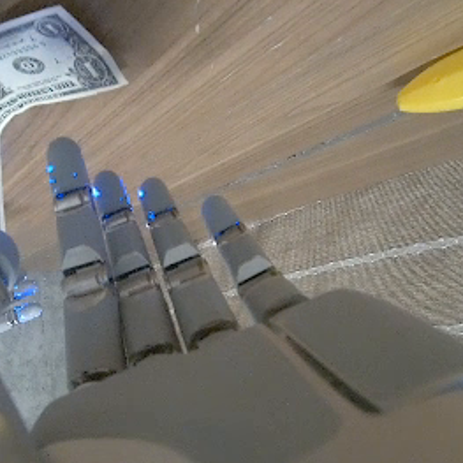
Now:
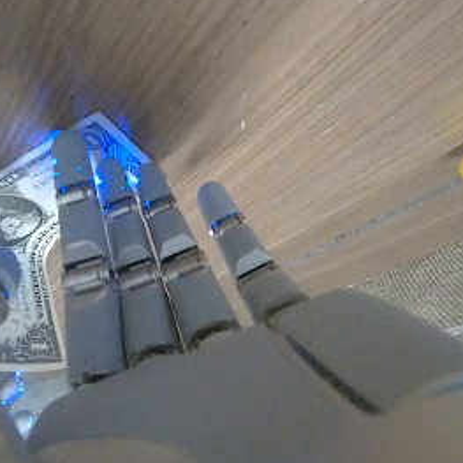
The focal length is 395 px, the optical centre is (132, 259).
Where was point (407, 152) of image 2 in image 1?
[352, 76]
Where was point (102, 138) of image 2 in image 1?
[63, 29]
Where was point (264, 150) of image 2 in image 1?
[219, 58]
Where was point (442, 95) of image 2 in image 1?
[385, 23]
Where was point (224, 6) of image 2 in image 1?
out of view
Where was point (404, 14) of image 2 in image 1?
out of view
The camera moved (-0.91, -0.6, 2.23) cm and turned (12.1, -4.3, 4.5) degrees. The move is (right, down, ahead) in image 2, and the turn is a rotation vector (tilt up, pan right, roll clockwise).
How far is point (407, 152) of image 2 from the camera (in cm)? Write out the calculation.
Same point in image 1: (352, 76)
Lens distortion: small, but non-square pixels can throw off triangulation
Estimated depth: about 21.2 cm
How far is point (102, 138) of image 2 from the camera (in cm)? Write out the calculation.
Same point in image 1: (63, 29)
Lens distortion: small, but non-square pixels can throw off triangulation
Estimated depth: about 14.6 cm
